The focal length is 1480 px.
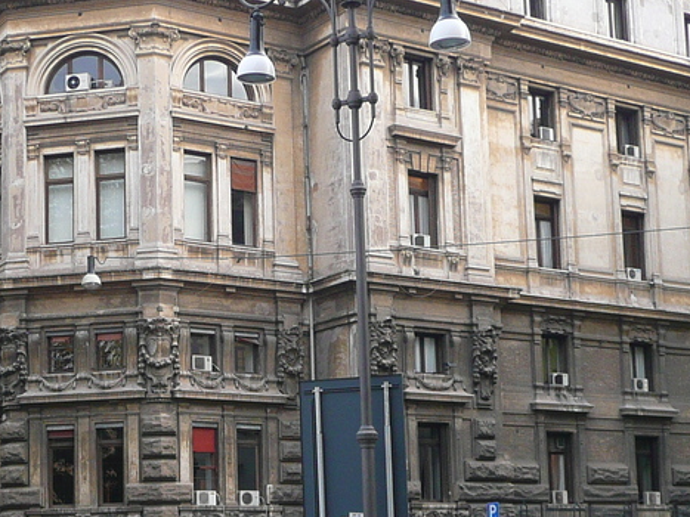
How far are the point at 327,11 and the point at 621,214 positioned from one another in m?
12.1

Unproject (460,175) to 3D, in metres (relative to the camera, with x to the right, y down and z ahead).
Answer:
(3.33, -2.40, 43.59)

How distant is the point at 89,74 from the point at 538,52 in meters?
14.4

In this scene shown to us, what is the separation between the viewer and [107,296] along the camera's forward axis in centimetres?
3963

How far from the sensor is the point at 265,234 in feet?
137

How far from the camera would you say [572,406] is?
1780 inches

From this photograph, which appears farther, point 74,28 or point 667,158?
point 667,158

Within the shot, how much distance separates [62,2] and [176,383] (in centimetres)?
1102

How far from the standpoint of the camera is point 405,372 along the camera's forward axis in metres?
41.0

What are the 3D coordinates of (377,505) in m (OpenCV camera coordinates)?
(0.33, 2.47, 14.66)

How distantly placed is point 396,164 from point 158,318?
8.45 metres

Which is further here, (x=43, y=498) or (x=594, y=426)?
(x=594, y=426)

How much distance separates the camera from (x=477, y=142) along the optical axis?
44.3 metres

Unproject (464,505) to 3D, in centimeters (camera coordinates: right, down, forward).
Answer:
(344, 710, 4222)

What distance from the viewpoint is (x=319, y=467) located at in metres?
14.9

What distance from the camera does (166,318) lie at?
39.1 metres

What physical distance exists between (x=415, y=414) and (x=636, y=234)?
37.7 feet

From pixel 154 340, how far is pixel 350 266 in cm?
577

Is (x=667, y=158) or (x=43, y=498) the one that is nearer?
(x=43, y=498)

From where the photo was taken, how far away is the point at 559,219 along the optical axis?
47163 mm

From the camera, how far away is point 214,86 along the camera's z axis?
4205 centimetres
